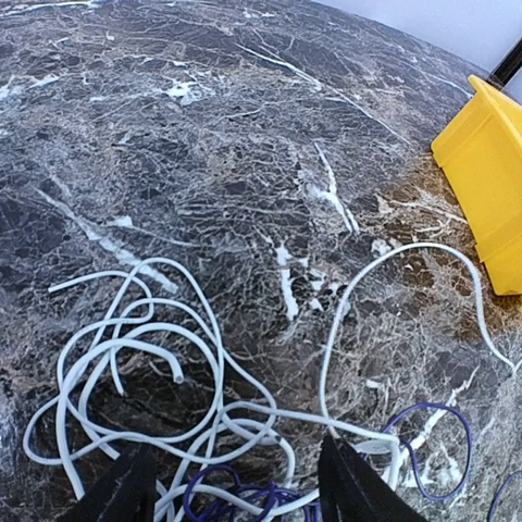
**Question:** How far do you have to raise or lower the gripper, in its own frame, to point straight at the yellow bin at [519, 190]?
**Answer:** up: 52 millimetres

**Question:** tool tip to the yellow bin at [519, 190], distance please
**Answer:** 242 millimetres

